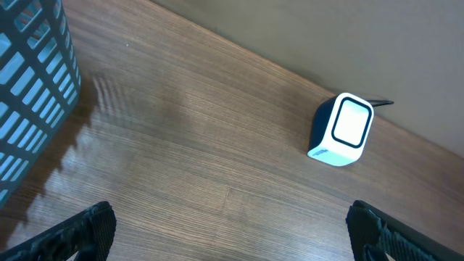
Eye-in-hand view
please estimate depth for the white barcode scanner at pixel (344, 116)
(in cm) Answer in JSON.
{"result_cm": 42.6}
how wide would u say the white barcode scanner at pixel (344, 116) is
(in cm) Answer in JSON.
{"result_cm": 10.0}
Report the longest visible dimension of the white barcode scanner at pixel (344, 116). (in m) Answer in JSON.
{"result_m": 0.141}
